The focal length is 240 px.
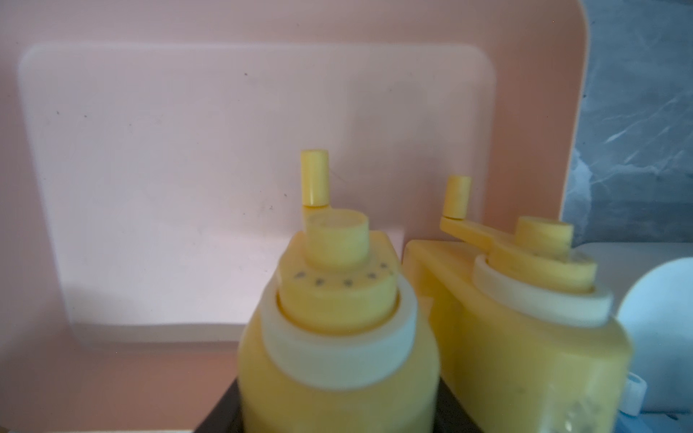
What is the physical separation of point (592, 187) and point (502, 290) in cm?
12.2

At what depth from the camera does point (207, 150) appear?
133 millimetres

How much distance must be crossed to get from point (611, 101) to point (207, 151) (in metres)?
0.223

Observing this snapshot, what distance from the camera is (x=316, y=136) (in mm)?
132

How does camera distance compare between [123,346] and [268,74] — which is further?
[123,346]

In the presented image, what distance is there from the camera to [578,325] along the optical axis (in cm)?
6.5

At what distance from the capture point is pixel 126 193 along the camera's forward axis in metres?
0.137

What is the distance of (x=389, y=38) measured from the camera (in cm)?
12.1

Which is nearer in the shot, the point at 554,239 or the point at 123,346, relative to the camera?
the point at 554,239

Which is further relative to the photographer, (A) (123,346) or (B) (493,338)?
(A) (123,346)

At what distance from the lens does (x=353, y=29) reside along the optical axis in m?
0.115

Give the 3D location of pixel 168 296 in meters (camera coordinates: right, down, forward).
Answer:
(-0.104, 0.048, 0.148)

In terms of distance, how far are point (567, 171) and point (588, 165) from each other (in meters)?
0.064

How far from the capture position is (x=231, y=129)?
13.1 cm

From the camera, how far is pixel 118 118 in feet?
0.425

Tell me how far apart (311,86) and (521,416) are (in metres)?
0.145

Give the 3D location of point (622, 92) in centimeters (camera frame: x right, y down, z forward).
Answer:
(15.4, -6.0, 13.2)

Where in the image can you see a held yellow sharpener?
(337,319)
